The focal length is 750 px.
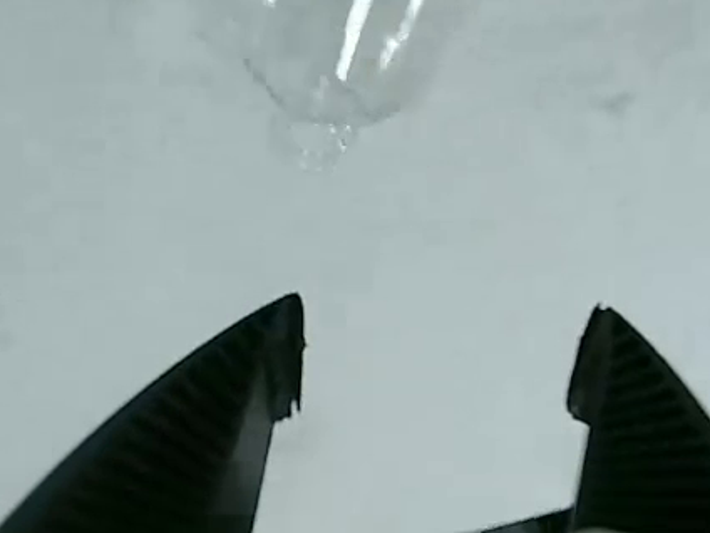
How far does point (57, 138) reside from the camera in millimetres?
183

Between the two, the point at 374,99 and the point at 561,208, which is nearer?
the point at 374,99

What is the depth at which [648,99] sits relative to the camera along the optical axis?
0.24m

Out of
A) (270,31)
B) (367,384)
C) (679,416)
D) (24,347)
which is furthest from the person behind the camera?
(367,384)

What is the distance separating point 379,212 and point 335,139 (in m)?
0.04

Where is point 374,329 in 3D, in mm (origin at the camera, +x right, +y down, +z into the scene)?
(7, 24, 288)

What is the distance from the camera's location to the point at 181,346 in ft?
0.84

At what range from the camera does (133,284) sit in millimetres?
227

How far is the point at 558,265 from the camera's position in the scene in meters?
0.30

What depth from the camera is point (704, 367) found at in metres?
0.42

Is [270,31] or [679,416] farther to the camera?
[270,31]

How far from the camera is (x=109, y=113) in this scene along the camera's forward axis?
18.2 centimetres

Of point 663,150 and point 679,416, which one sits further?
point 663,150

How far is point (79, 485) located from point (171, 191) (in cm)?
12.5

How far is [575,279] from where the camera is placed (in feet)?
1.02

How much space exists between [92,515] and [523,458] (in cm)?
37.3

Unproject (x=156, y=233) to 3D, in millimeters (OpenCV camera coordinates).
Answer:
(-57, -9, 215)

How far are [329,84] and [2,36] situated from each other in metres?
0.08

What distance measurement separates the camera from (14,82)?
16.9 cm

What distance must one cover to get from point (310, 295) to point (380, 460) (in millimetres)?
142

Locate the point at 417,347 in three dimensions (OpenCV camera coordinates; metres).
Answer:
(0.026, 0.033, 0.309)

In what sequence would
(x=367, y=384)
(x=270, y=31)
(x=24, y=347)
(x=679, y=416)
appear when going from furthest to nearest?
(x=367, y=384), (x=24, y=347), (x=270, y=31), (x=679, y=416)
